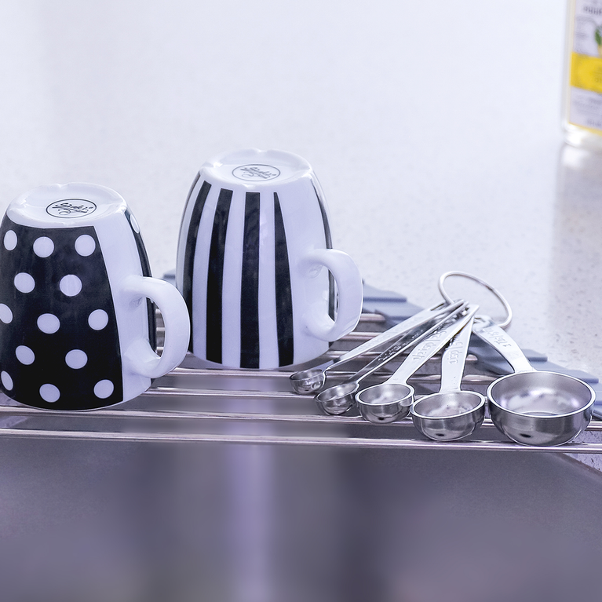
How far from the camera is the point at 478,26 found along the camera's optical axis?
118cm

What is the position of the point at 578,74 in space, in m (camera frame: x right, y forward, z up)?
(0.19, 0.88, 0.16)

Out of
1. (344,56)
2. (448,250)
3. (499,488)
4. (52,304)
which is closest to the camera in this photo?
(52,304)

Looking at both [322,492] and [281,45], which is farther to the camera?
[281,45]

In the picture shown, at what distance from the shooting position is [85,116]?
3.24ft

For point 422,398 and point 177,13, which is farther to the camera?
point 177,13

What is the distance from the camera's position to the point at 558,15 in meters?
1.21

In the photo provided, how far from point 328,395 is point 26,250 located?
0.16m

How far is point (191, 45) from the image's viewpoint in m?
1.14

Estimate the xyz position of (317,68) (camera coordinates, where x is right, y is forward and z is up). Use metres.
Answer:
(0.01, 1.08, 0.20)

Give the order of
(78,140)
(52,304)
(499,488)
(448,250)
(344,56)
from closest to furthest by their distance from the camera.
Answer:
1. (52,304)
2. (499,488)
3. (448,250)
4. (78,140)
5. (344,56)

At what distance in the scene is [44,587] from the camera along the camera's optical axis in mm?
688

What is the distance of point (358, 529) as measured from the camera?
2.30ft

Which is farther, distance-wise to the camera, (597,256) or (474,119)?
(474,119)

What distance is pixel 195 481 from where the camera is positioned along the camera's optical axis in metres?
0.69

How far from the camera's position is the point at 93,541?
0.70 metres

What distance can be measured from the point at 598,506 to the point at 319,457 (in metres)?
0.15

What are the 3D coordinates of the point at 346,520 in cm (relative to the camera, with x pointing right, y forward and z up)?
(3, 70, -12)

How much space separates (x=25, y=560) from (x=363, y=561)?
19 centimetres

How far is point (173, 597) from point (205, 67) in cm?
53

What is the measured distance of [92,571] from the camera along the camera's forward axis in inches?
27.5

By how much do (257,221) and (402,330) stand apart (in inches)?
4.2

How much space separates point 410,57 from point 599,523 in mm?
587
